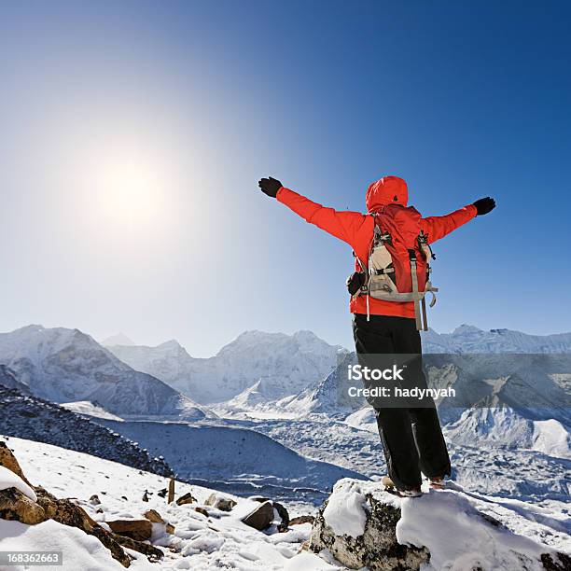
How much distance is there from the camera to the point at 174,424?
74688 mm

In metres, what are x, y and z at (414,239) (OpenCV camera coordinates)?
(1.45, -0.52, 3.96)

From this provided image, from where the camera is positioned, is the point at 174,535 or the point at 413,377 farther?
the point at 174,535

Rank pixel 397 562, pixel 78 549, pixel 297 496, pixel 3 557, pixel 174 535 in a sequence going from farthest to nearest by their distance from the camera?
1. pixel 297 496
2. pixel 174 535
3. pixel 397 562
4. pixel 78 549
5. pixel 3 557

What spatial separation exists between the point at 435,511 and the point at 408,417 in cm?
91

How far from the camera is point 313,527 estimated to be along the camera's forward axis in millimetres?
4633

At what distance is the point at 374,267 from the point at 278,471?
7064 centimetres

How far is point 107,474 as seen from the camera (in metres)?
12.1

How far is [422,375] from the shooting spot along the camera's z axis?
3.98 meters

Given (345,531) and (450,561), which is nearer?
(450,561)

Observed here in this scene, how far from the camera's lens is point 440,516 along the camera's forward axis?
346 centimetres

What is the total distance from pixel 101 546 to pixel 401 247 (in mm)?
4100

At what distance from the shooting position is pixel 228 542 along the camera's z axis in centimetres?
559

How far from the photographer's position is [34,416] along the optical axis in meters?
32.4

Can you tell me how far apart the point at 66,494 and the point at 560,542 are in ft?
24.8

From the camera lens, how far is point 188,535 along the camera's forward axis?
5672 mm

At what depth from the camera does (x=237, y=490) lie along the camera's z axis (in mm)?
53250

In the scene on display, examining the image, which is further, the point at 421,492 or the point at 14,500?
the point at 421,492

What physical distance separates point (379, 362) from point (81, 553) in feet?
10.5

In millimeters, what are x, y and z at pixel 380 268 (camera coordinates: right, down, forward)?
(1025, -187, 3824)

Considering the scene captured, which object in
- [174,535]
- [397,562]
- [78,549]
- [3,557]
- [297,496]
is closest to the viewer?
[3,557]

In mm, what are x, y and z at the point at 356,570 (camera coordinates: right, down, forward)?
(778, 3106, 3850)

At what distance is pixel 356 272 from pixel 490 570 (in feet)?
9.61
